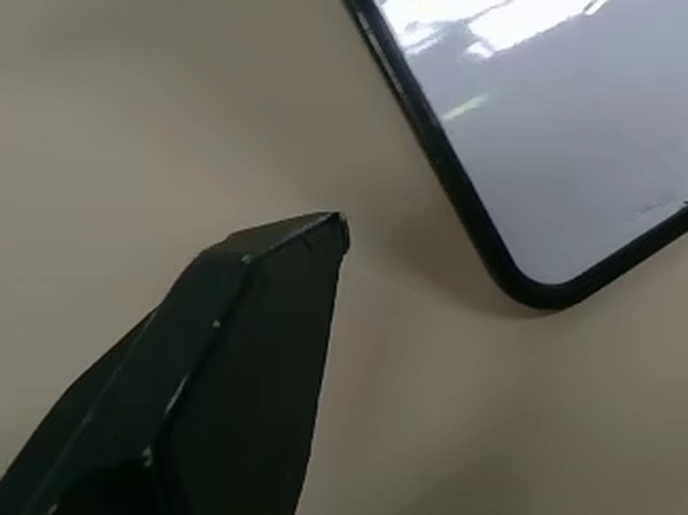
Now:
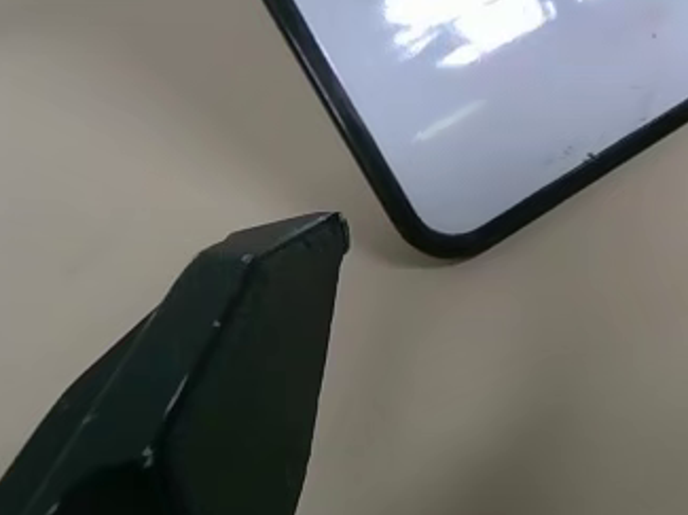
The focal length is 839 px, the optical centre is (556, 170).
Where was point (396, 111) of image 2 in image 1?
[494, 156]
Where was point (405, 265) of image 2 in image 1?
[494, 315]
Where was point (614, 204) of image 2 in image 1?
out of view
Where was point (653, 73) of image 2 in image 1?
out of view
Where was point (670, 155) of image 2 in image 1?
out of view
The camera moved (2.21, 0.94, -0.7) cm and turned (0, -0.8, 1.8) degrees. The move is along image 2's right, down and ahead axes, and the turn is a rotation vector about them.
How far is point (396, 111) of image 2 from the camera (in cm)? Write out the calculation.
In image 1: (494, 156)
Lens distortion: small
Without the rotation = (494, 156) rotated by (0, 0.8, -1.8) degrees = (505, 158)
Parallax in x = 505 - 396 = 109 px
Pixels from centre = 505 - 556 = -51 px
Depth = (focal length × move right - pixels from centre × move ahead) / parallax = (839 × 2.21 - (-51) × (-0.7)) / 109 = (1854.19 - 35.7) / 109 = 1818.49 / 109 = 16.7 cm
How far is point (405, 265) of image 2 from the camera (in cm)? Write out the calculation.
In image 1: (494, 315)
Lens distortion: small
Without the rotation = (494, 315) rotated by (0, 0.8, -1.8) degrees = (510, 317)
Parallax in x = 510 - 405 = 105 px
Pixels from centre = 510 - 556 = -46 px
Depth = (focal length × move right - pixels from centre × move ahead) / parallax = (839 × 2.21 - (-46) × (-0.7)) / 105 = (1854.19 - 32.2) / 105 = 1821.99 / 105 = 17.4 cm
